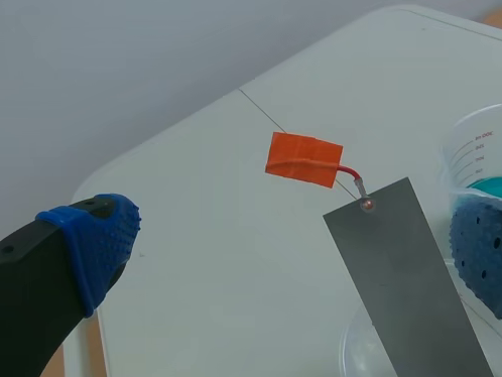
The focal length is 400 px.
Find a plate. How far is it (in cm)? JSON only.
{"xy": [416, 293], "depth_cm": 19.8}
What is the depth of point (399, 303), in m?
0.199
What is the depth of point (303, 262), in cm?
33.0
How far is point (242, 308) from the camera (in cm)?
31.9
